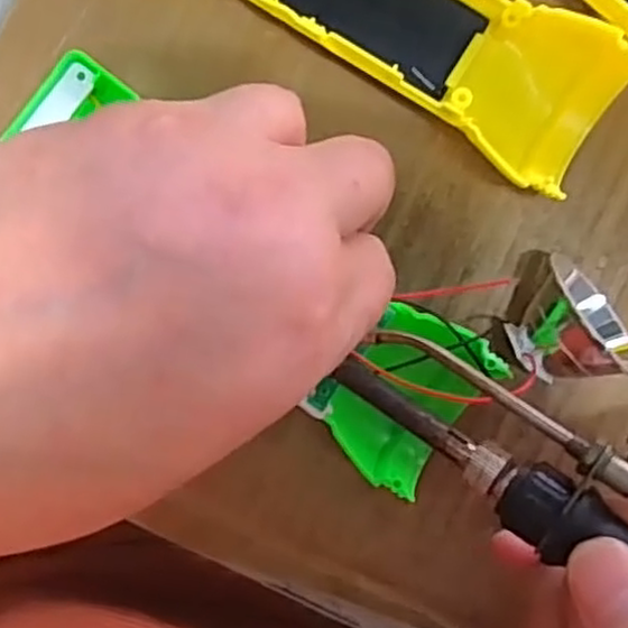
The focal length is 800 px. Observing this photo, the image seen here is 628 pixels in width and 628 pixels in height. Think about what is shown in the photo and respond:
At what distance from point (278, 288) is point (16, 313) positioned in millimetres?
45

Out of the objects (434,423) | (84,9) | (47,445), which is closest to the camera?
(47,445)

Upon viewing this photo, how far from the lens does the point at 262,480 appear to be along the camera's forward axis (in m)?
0.26

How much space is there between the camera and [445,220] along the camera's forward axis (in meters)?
0.27

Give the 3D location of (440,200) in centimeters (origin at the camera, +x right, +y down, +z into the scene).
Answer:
(4.1, -3.7, 26.5)

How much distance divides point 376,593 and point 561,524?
9.4 cm

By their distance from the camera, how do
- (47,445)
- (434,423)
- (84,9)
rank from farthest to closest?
1. (84,9)
2. (434,423)
3. (47,445)

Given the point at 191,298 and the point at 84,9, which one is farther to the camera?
the point at 84,9

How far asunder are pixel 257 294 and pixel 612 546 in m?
0.11

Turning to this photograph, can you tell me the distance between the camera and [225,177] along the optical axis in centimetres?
14.7

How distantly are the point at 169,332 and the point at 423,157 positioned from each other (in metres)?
0.15

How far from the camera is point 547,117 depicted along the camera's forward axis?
25.9 cm

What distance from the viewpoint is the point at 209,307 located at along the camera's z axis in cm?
13.7

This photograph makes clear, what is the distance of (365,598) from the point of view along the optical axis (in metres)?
0.27

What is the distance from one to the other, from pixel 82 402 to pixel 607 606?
0.408 ft

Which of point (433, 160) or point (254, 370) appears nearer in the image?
point (254, 370)

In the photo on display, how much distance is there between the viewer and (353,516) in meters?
0.27

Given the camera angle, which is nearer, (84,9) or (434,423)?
(434,423)

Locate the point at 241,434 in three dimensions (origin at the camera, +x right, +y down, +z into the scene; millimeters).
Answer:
(-14, 23, 152)

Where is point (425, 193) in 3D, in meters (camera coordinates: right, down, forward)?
(0.036, -0.040, 0.264)

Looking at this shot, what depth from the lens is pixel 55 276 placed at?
134 mm

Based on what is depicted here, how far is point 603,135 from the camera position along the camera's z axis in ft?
0.87

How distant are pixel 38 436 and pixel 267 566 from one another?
150 mm
